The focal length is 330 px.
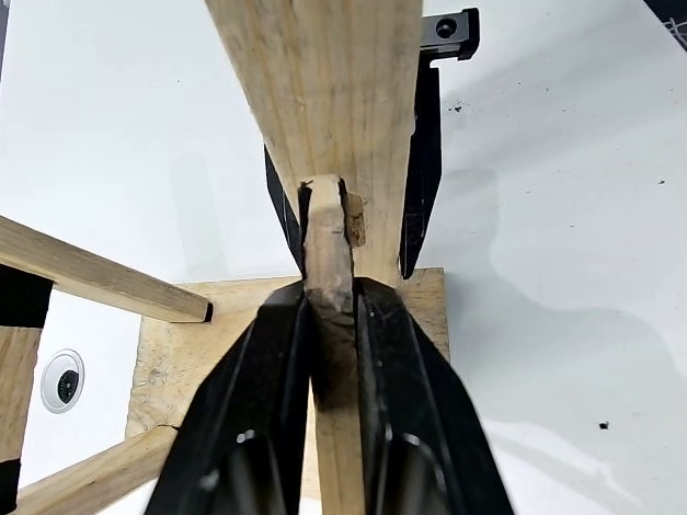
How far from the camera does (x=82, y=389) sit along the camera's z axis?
275 mm

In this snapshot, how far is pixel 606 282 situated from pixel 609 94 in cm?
12.7

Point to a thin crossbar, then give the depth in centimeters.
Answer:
[328,267], 8.4 centimeters

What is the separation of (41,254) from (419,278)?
0.194m

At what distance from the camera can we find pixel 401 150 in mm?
92

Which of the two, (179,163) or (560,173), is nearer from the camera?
(560,173)

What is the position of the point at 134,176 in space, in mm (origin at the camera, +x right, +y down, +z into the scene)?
(-200, -76, 320)

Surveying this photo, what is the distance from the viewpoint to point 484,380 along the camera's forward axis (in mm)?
197

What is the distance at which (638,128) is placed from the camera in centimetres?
21.4

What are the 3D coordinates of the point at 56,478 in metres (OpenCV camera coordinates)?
(-0.133, 0.102, 0.146)

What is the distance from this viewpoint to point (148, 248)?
0.293 m

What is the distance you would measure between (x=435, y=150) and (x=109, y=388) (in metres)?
0.305

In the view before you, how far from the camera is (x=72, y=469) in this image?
15.6cm

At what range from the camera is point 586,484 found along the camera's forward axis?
0.172m

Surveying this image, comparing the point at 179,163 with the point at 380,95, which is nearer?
the point at 380,95

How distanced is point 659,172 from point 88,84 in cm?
52.7

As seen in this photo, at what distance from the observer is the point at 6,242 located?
0.123 m

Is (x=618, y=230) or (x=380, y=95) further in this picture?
(x=618, y=230)
